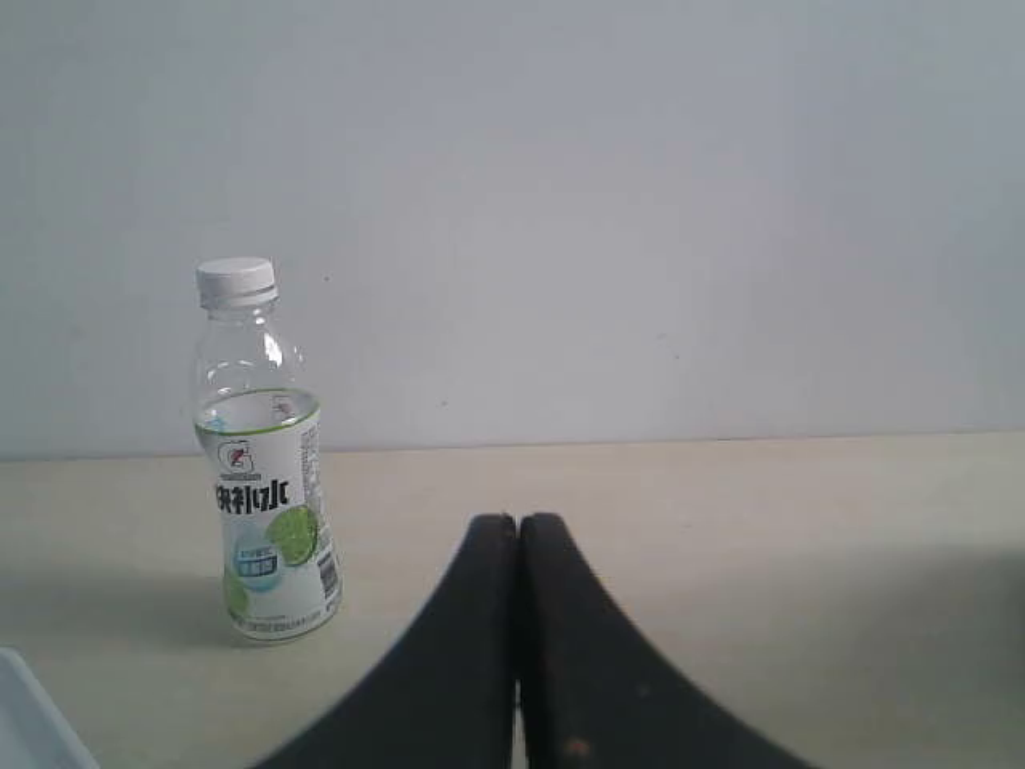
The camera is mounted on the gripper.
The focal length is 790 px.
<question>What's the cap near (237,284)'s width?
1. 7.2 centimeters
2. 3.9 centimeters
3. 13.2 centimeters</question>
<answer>2. 3.9 centimeters</answer>
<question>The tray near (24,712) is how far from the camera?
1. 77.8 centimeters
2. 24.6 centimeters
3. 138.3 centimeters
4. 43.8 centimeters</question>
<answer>4. 43.8 centimeters</answer>
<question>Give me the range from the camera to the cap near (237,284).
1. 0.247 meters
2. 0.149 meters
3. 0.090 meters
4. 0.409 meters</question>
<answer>4. 0.409 meters</answer>
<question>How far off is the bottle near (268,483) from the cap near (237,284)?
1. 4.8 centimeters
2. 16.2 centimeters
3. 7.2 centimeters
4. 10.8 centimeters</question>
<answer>4. 10.8 centimeters</answer>
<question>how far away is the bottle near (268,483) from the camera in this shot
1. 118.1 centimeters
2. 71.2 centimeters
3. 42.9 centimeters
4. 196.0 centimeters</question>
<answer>3. 42.9 centimeters</answer>
